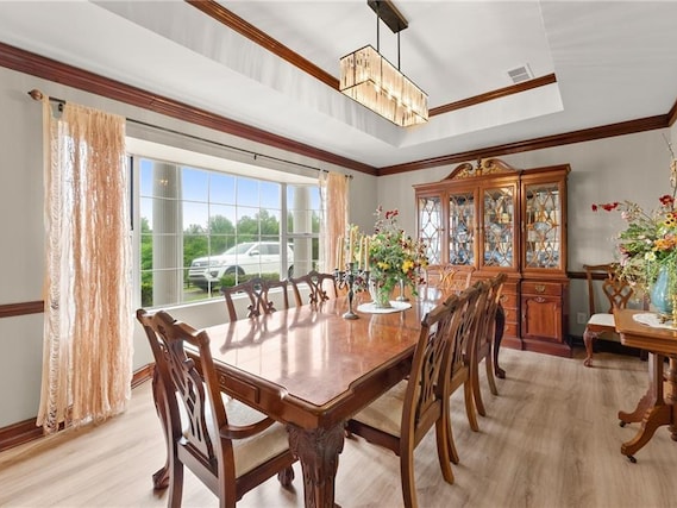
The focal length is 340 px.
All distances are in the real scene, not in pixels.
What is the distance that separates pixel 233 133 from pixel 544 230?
3.43 metres

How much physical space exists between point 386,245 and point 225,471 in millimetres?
1506

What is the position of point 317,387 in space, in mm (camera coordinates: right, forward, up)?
(-75, 1161, -461)

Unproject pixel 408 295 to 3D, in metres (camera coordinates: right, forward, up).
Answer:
(0.62, 2.99, -0.37)

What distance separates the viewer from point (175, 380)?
4.09 feet

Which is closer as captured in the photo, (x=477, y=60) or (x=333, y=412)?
(x=333, y=412)

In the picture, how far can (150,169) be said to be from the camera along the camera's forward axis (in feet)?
10.3

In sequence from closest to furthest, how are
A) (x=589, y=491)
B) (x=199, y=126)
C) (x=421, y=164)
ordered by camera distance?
(x=589, y=491), (x=199, y=126), (x=421, y=164)

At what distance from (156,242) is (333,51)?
2.30m

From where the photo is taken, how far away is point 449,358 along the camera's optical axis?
173 cm

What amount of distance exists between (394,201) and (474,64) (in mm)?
2538

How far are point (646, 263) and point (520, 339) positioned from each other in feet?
6.89

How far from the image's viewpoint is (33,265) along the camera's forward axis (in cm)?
211

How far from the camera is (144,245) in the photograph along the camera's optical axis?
3073mm

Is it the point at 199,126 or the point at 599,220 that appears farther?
the point at 599,220

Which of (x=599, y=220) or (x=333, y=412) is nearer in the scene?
(x=333, y=412)

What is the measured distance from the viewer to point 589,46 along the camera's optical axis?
2.09 m

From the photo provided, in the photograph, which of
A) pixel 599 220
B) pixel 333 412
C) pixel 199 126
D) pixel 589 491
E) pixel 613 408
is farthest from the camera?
pixel 599 220

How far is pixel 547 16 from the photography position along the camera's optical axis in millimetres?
1824

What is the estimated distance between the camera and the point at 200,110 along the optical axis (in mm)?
2956

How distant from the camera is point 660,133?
3335mm

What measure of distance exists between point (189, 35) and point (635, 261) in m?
2.93

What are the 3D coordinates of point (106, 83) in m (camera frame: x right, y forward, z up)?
(-1.65, 2.38, 1.21)
